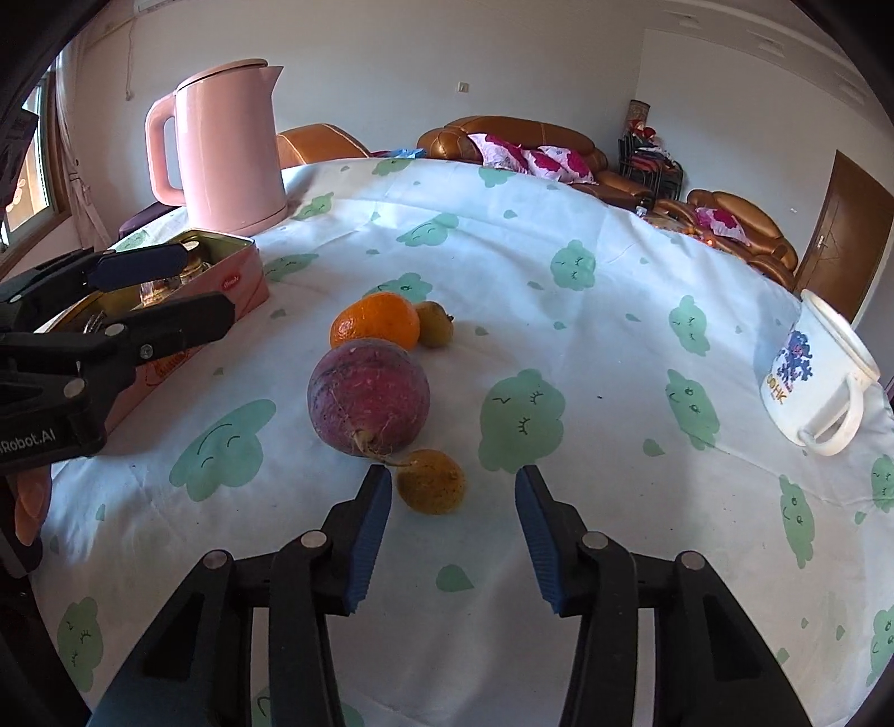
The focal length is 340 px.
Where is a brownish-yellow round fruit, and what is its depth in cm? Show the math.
Position in the image: (429, 478)
Edges: (427, 514), (433, 450)
Apparent size = √((433 − 427)² + (514 − 450)²) = 64 px
Actual size ≈ 2.5 cm
Distance = focal length × actual size / apparent size = 340 × 2.5 / 64 = 13.3 cm
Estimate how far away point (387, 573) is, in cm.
11.3
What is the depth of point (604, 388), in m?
0.19
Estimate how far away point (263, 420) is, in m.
0.16
